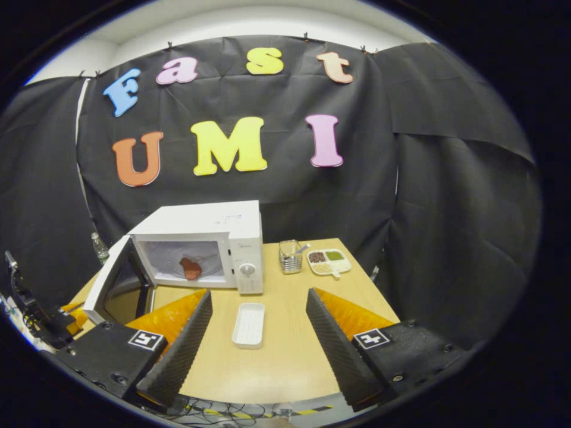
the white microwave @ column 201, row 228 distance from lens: 49.1 cm
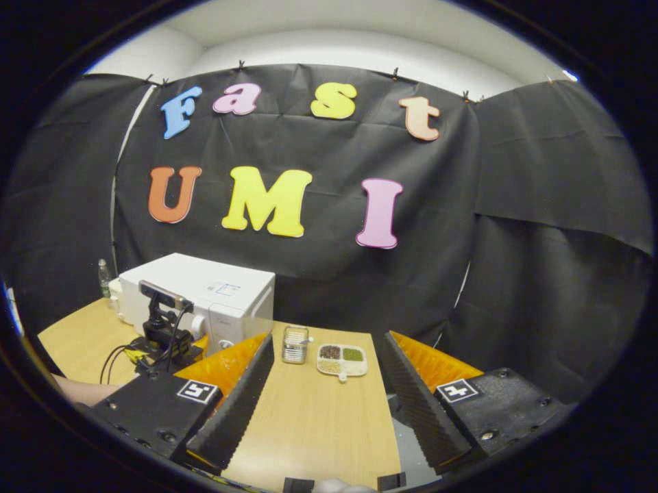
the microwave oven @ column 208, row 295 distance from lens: 46.4 cm
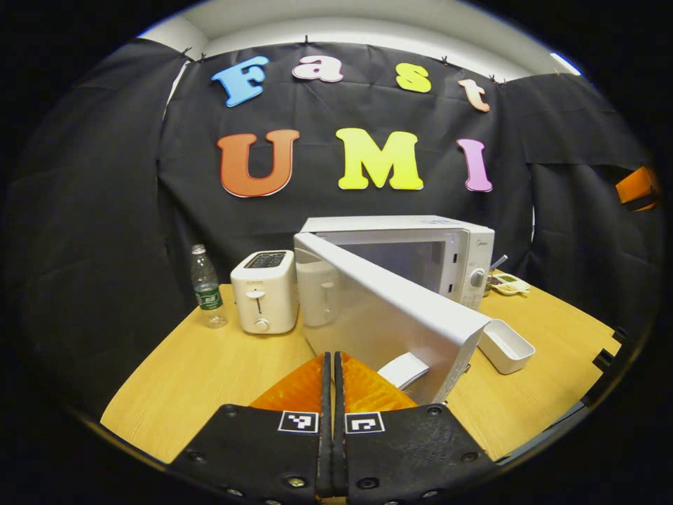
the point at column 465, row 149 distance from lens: 78.6 cm
